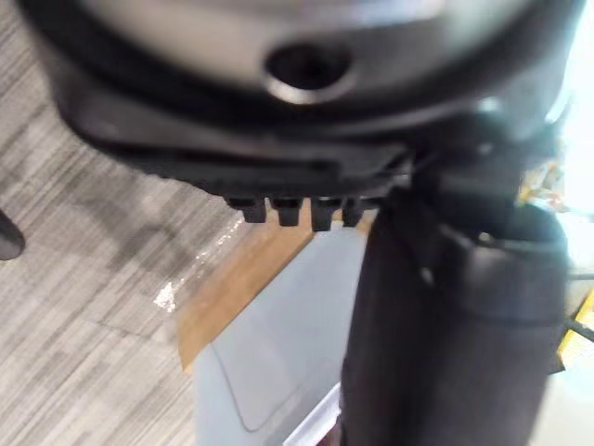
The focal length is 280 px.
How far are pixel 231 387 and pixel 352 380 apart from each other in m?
0.554

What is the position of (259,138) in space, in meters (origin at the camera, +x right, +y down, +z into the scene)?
(-0.009, -0.018, 0.050)

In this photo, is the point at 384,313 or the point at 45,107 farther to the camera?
the point at 45,107

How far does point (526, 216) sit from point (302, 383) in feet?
1.494

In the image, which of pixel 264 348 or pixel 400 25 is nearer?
pixel 400 25

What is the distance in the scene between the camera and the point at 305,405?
413 millimetres

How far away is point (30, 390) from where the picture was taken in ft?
2.408

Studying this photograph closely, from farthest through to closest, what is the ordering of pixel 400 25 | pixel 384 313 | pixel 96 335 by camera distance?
pixel 96 335, pixel 384 313, pixel 400 25

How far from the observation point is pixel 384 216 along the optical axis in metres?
0.061

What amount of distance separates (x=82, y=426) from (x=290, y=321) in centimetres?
91.0

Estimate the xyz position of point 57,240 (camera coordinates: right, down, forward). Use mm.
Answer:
(-554, 5, 605)

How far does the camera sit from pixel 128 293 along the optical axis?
738 millimetres

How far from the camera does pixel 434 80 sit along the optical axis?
4.4 cm

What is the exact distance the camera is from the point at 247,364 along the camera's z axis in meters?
0.547

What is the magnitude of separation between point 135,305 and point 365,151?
89.0cm

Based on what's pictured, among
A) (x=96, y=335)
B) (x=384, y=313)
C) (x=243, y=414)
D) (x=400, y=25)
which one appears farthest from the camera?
(x=96, y=335)

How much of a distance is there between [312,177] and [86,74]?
42 mm

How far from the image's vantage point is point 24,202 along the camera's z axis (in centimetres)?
54.6

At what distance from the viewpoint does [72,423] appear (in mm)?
860

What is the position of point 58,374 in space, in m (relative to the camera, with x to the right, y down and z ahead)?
(-0.694, 0.378, 0.754)

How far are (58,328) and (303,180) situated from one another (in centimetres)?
92.6

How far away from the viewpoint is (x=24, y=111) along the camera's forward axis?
49.0cm

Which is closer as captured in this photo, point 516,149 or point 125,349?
point 516,149
